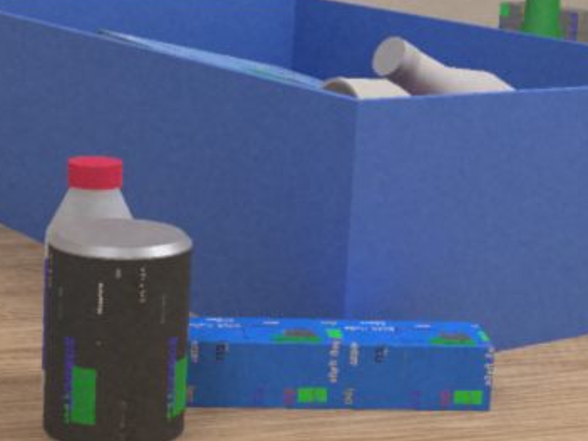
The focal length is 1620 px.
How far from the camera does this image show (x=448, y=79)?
115.0 centimetres

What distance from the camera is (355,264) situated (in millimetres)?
960

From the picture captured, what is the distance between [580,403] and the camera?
3.141 feet

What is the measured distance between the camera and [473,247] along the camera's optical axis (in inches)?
39.99

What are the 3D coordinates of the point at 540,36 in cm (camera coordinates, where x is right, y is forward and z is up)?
(20.9, 136.3, 15.6)

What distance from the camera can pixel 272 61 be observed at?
5.338 feet

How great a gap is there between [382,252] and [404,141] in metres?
0.068

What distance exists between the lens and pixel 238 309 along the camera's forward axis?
3.456ft

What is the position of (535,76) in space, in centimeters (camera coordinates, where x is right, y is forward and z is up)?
(20.5, 136.5, 12.2)

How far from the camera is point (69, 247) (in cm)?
81.8

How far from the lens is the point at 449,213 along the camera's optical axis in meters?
0.998

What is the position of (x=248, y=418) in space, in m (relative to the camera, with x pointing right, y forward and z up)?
(-0.025, 0.903, -0.109)

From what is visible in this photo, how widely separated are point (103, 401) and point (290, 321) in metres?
0.163

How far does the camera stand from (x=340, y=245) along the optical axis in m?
0.960
